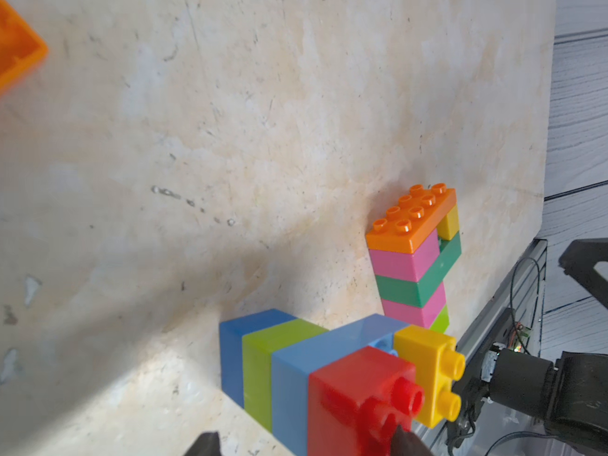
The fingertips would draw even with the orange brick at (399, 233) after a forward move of 10.6 centimetres.
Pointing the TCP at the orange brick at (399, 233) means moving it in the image up.
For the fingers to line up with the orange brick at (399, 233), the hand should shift 5.9 centimetres right.
